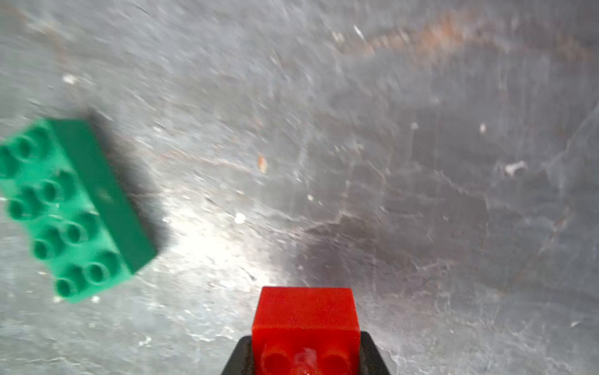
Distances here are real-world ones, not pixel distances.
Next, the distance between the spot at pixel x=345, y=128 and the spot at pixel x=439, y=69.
4.0 centimeters

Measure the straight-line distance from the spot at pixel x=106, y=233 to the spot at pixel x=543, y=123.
17.2 centimeters

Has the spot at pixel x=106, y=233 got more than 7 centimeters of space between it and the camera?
yep

